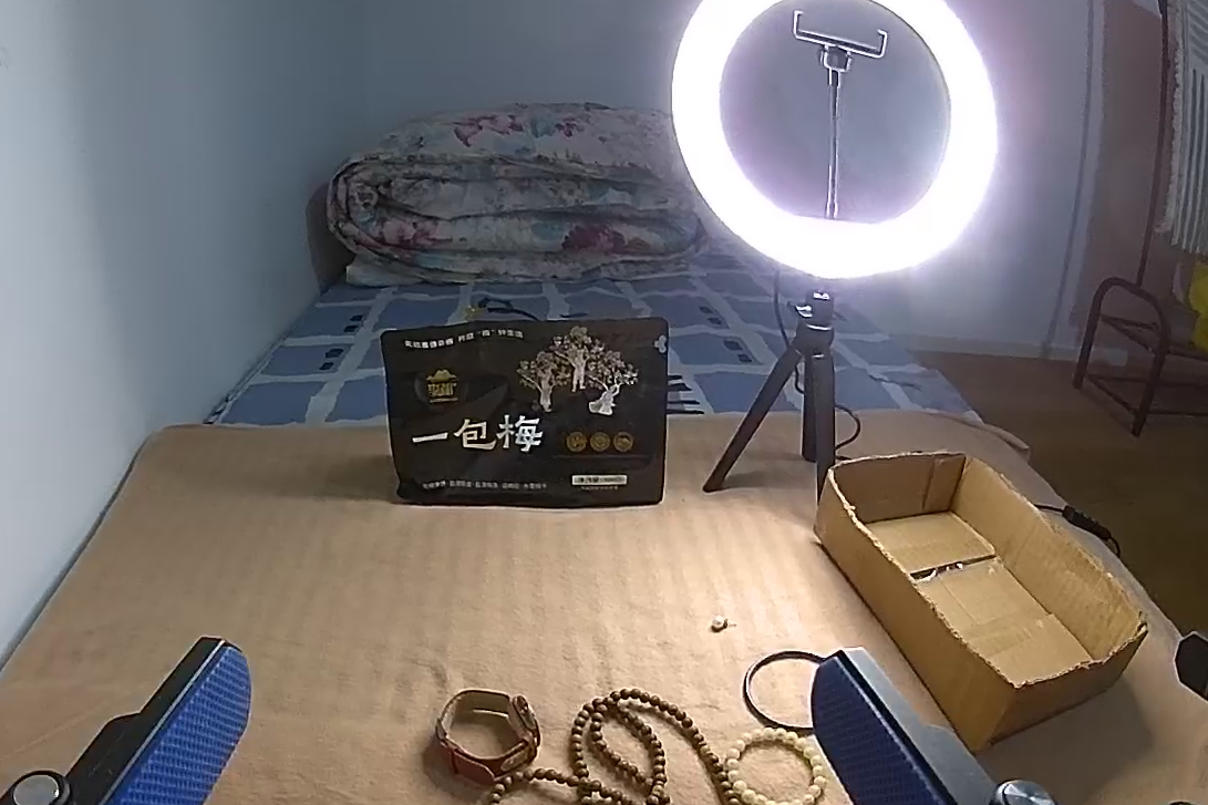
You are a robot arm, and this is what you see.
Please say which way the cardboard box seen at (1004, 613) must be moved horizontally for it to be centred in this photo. left
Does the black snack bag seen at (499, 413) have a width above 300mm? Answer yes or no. no
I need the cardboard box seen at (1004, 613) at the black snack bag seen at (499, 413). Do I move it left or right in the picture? left
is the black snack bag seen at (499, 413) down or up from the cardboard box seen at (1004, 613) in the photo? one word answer up
